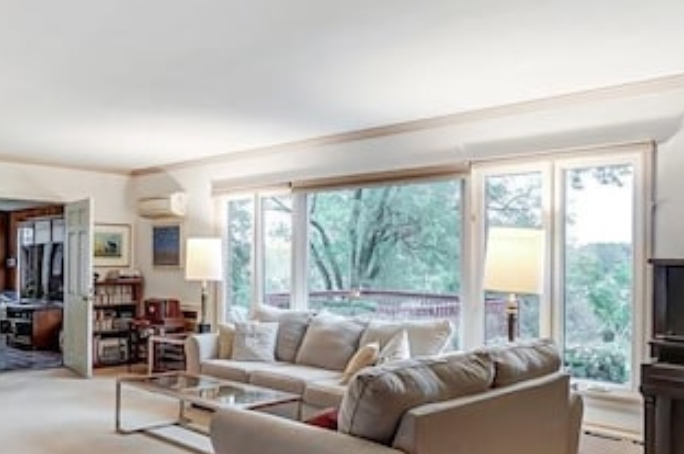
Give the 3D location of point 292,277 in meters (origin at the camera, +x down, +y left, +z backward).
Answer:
(0.49, 0.49, -6.08)

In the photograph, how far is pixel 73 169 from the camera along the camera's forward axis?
24.0ft

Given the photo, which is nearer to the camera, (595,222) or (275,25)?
(275,25)

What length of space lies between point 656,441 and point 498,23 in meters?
2.39

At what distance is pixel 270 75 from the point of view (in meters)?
3.85

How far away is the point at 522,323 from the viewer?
4561mm

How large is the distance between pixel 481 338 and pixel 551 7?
2.59 metres

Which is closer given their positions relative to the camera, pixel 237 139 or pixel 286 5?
pixel 286 5

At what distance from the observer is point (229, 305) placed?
6.79m

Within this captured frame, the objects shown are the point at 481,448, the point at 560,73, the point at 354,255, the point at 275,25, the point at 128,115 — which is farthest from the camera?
the point at 354,255

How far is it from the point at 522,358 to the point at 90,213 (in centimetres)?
517

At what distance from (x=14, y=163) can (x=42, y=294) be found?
3627 mm

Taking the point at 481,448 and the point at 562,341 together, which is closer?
the point at 481,448

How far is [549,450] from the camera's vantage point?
304 centimetres

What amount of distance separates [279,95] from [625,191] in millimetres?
2312

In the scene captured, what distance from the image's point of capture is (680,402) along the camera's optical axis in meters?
3.55

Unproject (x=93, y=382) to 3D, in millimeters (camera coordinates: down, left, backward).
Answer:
(1590, 2544, -6292)

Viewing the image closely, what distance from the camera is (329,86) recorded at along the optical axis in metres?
4.08

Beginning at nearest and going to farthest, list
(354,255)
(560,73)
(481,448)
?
(481,448)
(560,73)
(354,255)

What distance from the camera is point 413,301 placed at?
5.26 meters

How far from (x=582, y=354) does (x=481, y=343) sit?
28.7 inches

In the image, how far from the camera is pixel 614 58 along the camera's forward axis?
3.57m

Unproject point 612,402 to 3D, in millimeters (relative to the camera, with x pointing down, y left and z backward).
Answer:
(1118, -1705, -4099)
